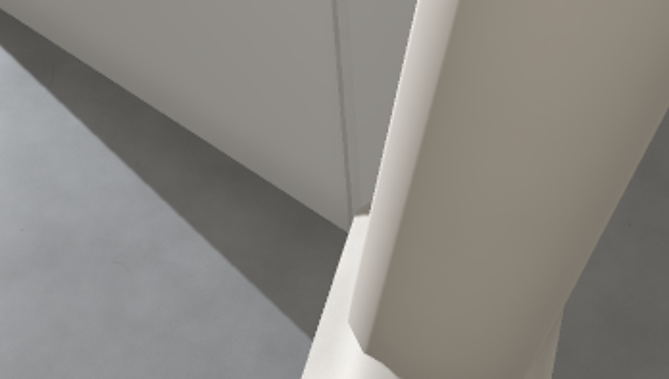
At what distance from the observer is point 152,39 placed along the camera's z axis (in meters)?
0.655

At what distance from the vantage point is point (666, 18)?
0.246m

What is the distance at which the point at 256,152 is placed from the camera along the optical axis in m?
0.661

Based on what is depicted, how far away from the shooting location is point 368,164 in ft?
1.985

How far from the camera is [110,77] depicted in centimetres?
73.4

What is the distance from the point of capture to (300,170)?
0.637m

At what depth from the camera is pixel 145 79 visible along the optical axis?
699mm

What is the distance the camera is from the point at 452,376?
14.99 inches
